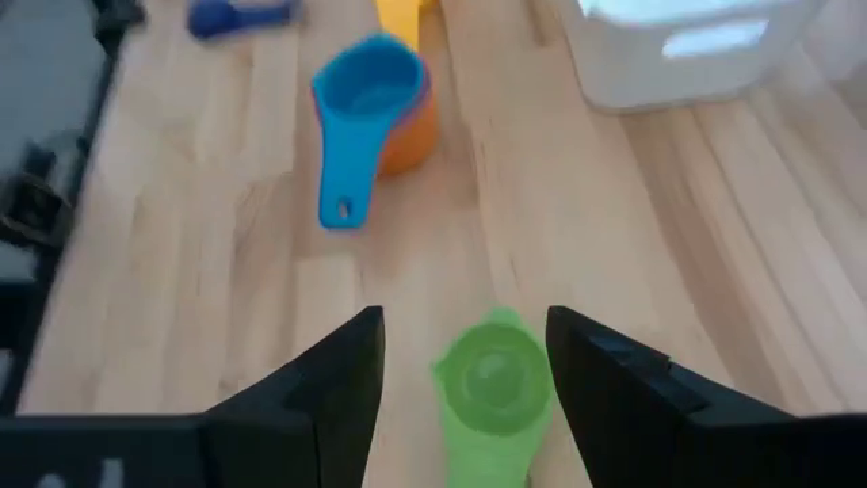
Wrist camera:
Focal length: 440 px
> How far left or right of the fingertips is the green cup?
2.4 cm right
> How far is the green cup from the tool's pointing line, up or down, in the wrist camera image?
9.2 cm down
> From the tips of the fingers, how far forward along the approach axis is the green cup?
10.4 cm
